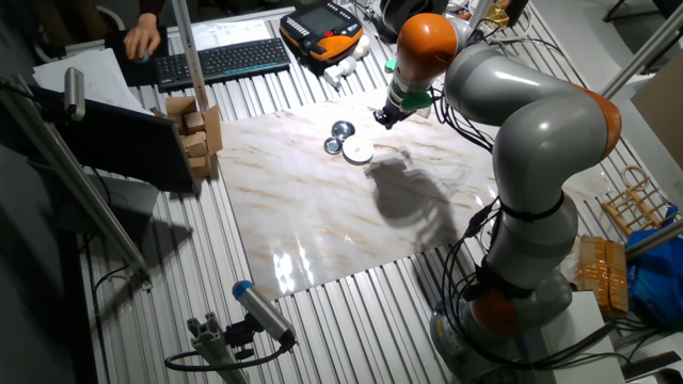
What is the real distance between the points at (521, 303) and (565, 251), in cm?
13.2
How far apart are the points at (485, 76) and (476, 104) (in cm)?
5.1
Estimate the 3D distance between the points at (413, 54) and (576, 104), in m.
0.380
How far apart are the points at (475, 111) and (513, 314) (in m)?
0.399
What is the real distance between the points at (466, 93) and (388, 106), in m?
0.404
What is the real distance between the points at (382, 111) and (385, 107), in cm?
1.7
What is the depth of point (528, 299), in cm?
92.9
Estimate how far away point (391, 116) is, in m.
1.336
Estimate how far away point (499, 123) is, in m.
0.909
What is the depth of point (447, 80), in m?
0.944
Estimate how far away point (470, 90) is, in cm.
89.5
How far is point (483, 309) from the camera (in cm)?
96.5
